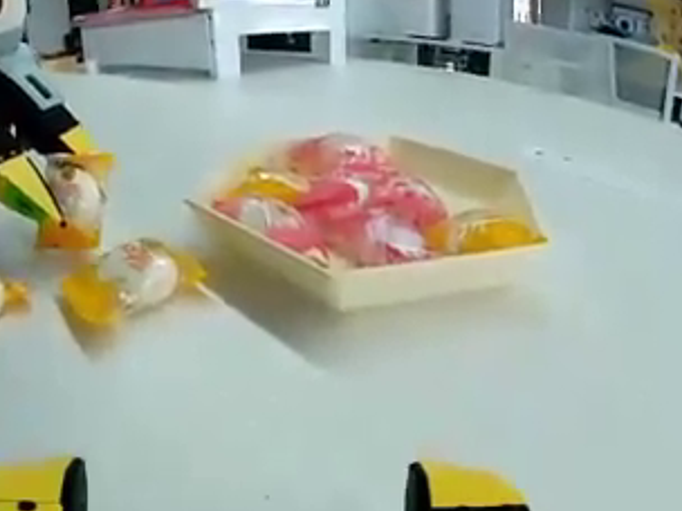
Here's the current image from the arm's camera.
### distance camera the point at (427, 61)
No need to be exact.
262 cm

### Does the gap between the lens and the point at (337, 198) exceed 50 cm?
Nope

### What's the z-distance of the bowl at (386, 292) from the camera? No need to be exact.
20 cm

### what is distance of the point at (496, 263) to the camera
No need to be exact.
21 cm

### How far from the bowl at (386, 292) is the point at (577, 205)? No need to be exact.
25 cm

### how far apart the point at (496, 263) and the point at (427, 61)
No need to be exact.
271 cm

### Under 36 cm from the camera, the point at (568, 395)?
Yep

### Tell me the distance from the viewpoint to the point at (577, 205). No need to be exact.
36 cm

